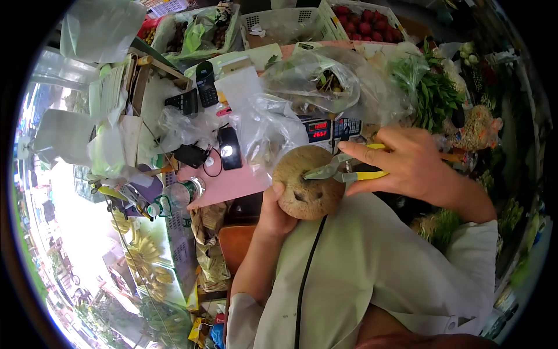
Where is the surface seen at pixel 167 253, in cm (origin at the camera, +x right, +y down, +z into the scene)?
(-82.2, 54.5, 95.9)

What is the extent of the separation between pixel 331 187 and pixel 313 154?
0.190 feet

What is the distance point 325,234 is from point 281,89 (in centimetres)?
34.2

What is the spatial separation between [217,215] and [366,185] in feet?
3.570

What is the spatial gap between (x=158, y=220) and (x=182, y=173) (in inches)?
22.04

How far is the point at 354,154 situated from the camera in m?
0.222

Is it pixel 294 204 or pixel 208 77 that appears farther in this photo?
pixel 208 77

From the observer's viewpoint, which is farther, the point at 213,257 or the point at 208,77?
the point at 213,257

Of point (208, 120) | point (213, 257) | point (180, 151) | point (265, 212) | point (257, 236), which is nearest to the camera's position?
point (265, 212)

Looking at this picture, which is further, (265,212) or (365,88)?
(365,88)

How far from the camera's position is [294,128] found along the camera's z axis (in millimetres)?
385

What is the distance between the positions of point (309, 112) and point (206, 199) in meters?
0.523

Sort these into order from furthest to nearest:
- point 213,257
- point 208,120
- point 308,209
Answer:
point 213,257 > point 208,120 > point 308,209

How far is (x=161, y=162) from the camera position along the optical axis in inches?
23.04

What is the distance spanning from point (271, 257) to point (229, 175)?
41.7 centimetres

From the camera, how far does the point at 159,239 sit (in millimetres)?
950

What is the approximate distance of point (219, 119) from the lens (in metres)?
0.643

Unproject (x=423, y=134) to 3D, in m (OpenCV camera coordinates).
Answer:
(0.179, -0.053, 0.175)

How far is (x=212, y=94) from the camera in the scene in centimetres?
60.9

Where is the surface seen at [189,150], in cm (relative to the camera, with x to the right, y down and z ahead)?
(-33.2, -8.7, 55.5)

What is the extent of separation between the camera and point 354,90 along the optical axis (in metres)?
0.298

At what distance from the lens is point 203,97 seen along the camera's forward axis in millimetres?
609

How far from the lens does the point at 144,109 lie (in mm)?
495
